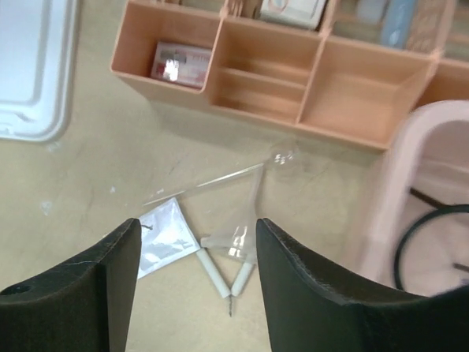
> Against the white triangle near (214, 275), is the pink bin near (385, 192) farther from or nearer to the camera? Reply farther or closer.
Closer
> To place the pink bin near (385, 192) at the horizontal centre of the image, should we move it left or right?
Left
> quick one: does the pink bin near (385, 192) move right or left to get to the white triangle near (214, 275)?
Left
